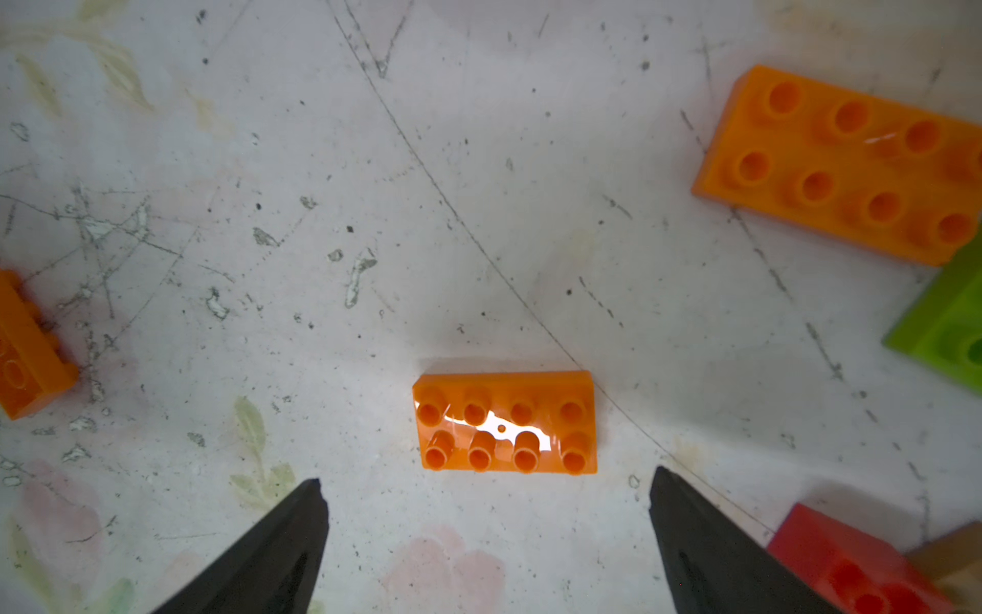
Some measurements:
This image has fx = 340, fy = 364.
Q1. Fingertip proximity: the long orange brick near column 506, row 422 or the red brick near column 844, row 563?
A1. the long orange brick

